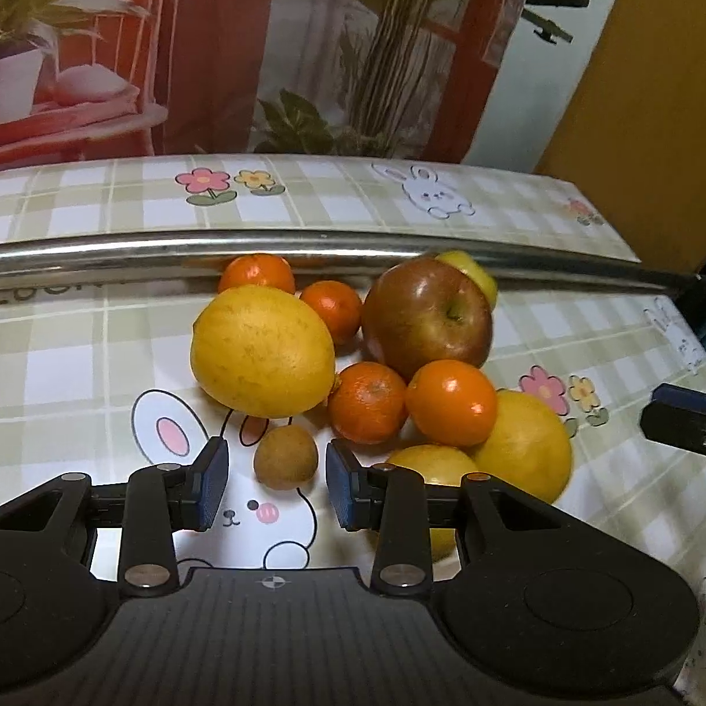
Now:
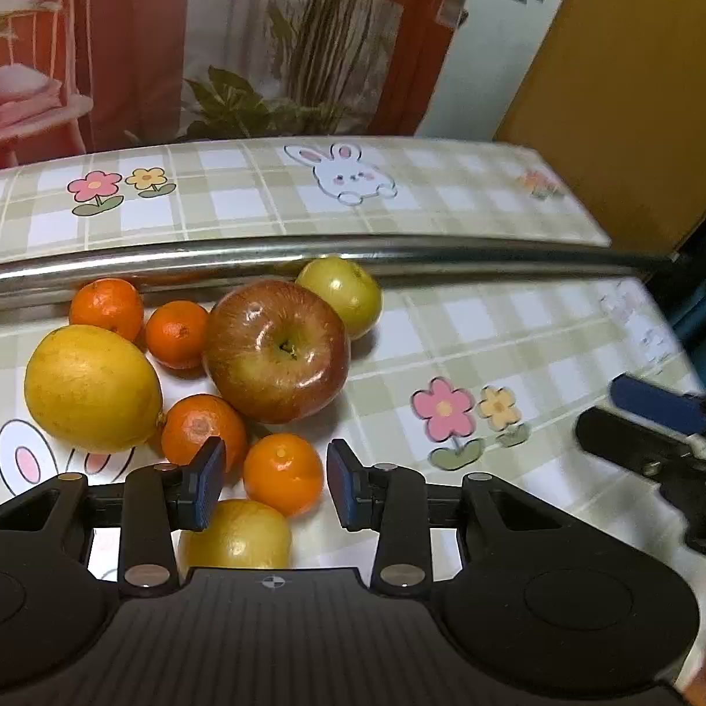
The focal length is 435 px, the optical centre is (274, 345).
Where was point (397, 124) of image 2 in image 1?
[446, 157]
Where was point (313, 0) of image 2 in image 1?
[379, 34]
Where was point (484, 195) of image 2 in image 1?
[541, 217]
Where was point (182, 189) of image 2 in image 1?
[291, 191]
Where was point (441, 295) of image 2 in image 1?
[526, 298]
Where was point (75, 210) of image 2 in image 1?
[189, 199]
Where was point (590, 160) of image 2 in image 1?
[623, 190]
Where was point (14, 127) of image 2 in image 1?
[87, 128]
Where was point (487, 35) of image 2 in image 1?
[517, 76]
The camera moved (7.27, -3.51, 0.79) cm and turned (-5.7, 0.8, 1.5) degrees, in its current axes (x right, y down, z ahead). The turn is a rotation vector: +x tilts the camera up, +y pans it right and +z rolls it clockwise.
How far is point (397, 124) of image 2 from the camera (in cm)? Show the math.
Match in image 1: (446, 157)
Lens distortion: too large to triangulate
Estimated depth: about 59.8 cm
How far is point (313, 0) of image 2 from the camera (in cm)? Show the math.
Match in image 1: (379, 34)
Lens distortion: too large to triangulate
Estimated depth: about 39.6 cm
